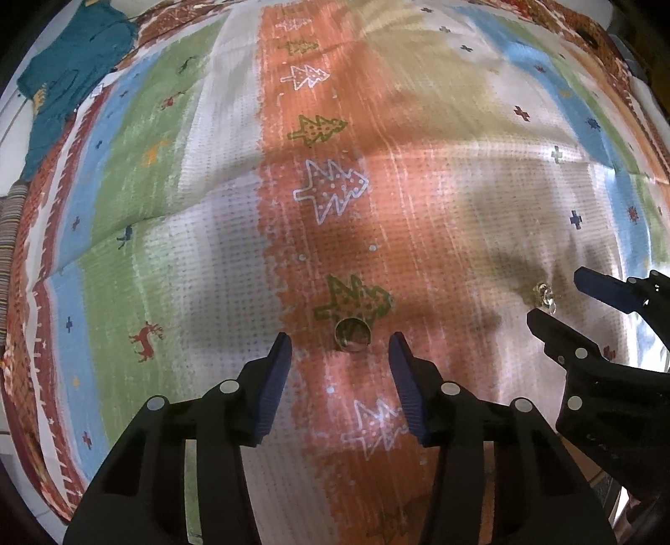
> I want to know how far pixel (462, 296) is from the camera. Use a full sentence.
Relative to the camera, pixel (462, 296) sits at a depth of 13.7 centimetres.
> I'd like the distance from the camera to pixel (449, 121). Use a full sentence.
From the viewpoint of this photo, pixel (449, 121) is 15.4 centimetres away.
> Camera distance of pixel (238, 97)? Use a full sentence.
Pixel (238, 97) has a depth from the camera of 17.2 centimetres.
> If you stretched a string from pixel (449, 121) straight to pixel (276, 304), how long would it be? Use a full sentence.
Pixel (276, 304) lies at a distance from pixel (449, 121) of about 17.6 centimetres.
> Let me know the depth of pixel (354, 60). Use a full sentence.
The distance from the camera to pixel (354, 60) is 17.9 centimetres.
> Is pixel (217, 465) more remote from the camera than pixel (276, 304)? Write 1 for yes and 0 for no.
0
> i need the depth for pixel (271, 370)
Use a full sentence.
The camera's distance to pixel (271, 370) comes out to 8.9 centimetres.
